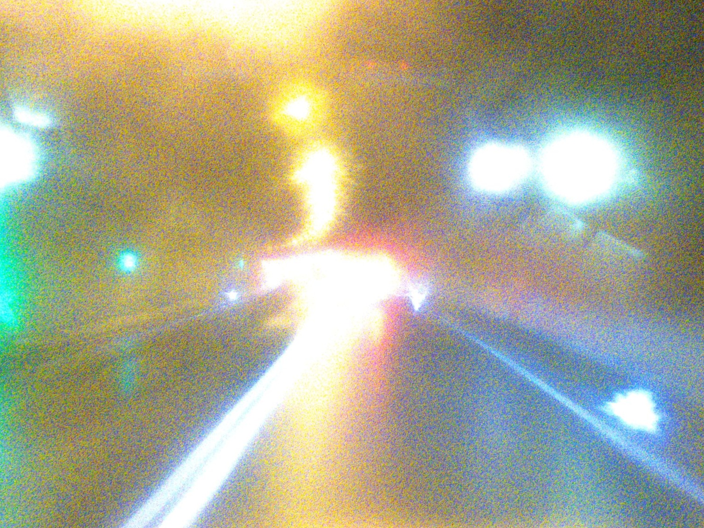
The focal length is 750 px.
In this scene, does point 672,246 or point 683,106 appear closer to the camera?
point 683,106

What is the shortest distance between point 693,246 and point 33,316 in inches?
457

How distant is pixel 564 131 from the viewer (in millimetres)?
13441

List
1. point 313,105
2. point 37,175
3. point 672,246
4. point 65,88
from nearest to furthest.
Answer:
1. point 672,246
2. point 37,175
3. point 65,88
4. point 313,105

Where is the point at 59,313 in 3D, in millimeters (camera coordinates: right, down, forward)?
(-6083, 996, 16083)

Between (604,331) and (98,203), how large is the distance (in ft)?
40.6

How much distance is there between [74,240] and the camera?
17164mm

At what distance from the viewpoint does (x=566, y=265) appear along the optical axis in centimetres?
1465

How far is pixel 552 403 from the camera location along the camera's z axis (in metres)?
8.61

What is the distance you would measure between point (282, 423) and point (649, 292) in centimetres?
571

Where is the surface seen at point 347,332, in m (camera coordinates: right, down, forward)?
(-0.15, 2.54, 29.27)

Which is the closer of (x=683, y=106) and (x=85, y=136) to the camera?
(x=683, y=106)

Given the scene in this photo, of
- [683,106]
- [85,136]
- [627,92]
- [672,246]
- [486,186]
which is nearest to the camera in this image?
[683,106]

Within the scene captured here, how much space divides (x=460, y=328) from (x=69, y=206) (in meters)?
9.35

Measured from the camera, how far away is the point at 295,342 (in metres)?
14.7

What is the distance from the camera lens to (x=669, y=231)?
9.99 metres

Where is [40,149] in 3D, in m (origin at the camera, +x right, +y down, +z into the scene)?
(-5.59, -1.95, 13.87)

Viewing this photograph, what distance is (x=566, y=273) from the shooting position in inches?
568

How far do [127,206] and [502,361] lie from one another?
1218 centimetres

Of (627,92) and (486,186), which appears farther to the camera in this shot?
(486,186)

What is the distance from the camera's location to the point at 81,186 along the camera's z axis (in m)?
17.2

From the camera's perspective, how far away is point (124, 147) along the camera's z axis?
19073mm

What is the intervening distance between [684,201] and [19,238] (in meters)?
10.8
